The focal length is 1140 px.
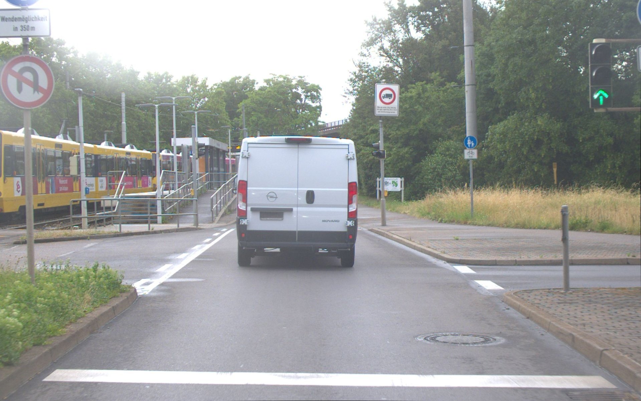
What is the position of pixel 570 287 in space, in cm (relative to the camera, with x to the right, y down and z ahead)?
(320, 114, 1451)

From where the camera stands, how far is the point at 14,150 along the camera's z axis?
4181 cm

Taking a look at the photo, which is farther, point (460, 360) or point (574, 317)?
point (574, 317)

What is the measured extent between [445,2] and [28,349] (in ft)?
197

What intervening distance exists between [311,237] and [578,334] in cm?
815

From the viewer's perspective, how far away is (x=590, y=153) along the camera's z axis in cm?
4897

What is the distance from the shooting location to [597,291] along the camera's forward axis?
45.7 feet

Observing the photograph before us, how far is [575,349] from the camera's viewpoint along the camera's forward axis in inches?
399

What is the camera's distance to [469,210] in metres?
37.0

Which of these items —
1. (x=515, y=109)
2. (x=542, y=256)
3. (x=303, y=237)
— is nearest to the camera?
(x=303, y=237)

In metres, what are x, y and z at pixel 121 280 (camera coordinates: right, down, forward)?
(-2.31, 0.98, 13.36)

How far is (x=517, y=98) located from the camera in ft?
166

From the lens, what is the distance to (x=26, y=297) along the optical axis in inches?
401

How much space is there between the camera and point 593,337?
1005 cm

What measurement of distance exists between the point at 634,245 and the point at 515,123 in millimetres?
25479

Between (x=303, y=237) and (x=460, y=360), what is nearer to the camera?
(x=460, y=360)

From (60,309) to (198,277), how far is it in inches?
236

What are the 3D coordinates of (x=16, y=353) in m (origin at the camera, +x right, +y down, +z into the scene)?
(-2.19, 1.13, 8.29)

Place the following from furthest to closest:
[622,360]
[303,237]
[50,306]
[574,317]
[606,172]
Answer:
[606,172] > [303,237] > [574,317] > [50,306] > [622,360]

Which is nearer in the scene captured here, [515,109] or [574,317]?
[574,317]

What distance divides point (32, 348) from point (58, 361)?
0.74 feet

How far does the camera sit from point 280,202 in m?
18.3

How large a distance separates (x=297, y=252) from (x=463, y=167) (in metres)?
34.7
